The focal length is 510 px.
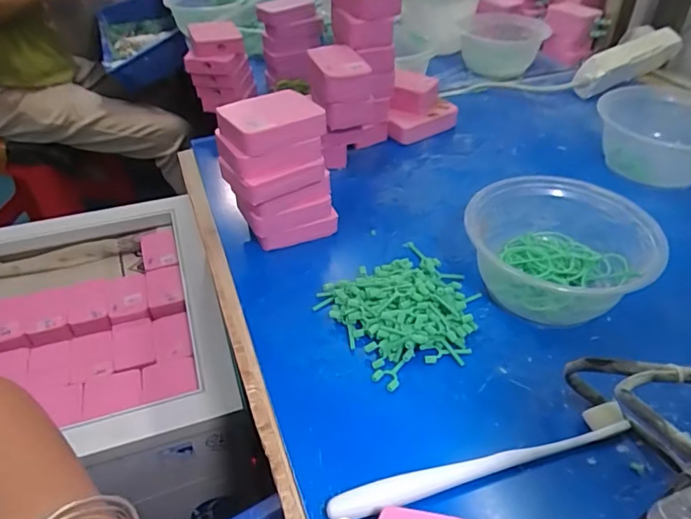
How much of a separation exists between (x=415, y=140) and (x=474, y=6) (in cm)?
33.8

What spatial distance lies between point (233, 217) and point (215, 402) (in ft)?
0.717

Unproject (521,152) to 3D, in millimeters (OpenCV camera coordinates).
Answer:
(199, -121, 574)

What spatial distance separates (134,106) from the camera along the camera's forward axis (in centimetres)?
116.2

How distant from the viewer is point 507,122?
0.630 meters

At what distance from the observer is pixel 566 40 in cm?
76.9

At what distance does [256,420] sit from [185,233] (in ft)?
1.588

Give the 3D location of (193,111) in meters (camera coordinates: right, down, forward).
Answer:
(-0.359, -0.349, 1.197)

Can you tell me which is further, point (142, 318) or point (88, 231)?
point (88, 231)

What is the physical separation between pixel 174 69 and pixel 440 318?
1.042 metres

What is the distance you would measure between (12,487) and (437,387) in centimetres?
23.7

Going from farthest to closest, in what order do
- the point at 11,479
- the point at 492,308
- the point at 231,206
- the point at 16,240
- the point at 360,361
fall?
the point at 16,240 → the point at 231,206 → the point at 492,308 → the point at 360,361 → the point at 11,479

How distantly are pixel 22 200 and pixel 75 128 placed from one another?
1.518ft

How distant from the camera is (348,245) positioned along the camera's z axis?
445 mm

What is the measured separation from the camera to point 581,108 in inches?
25.20

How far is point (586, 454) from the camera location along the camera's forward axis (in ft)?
0.975

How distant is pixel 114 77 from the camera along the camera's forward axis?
1156 millimetres

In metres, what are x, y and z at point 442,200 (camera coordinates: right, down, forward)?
(0.095, -0.057, 0.499)

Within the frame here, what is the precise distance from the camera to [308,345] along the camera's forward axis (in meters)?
0.362

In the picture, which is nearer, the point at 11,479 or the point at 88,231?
the point at 11,479

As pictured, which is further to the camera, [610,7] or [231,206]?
[610,7]

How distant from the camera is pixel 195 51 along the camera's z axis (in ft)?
1.983

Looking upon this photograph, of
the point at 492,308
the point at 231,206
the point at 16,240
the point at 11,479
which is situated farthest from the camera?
the point at 16,240
